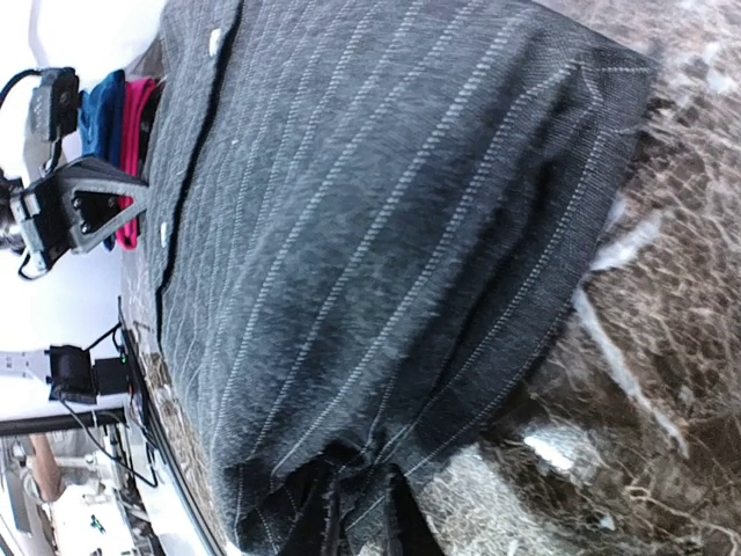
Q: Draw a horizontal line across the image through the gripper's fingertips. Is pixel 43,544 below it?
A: Yes.
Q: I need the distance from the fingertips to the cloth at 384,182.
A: That's about 7.3 cm.
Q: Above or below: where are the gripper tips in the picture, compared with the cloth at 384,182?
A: The gripper tips appear below the cloth at 384,182 in the picture.
